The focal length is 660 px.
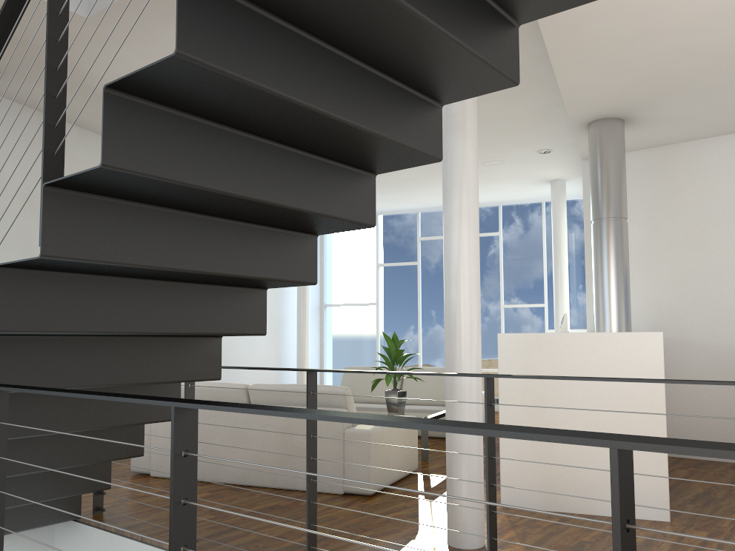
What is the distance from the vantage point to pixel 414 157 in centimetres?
188

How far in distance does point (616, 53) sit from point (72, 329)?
2.78m

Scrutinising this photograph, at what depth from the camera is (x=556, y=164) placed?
6008 millimetres

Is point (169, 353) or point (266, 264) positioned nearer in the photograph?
point (266, 264)

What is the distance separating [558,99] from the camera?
14.4 ft

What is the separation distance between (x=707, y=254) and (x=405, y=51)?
3.71m

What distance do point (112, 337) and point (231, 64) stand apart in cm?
116

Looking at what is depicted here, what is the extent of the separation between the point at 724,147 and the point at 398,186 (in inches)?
124

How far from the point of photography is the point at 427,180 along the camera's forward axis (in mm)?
6554

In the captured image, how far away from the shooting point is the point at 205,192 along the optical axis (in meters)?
1.57

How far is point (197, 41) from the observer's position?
1.24 metres

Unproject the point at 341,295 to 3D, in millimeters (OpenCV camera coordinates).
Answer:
(-340, 264, 8473)

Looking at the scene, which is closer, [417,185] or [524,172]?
[524,172]

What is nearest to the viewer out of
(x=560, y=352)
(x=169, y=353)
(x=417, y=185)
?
(x=169, y=353)

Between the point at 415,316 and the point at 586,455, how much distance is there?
505 cm

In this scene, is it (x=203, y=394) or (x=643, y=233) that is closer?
(x=203, y=394)

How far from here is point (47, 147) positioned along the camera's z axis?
4.94 ft

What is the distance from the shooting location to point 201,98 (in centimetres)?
142

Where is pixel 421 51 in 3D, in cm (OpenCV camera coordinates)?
(13, -53, 158)

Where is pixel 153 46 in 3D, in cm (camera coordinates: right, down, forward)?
(-116, -124, 358)

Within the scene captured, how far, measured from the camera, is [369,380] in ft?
20.7

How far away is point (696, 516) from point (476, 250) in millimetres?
1638

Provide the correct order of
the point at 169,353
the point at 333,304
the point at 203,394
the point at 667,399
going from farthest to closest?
the point at 333,304, the point at 667,399, the point at 203,394, the point at 169,353
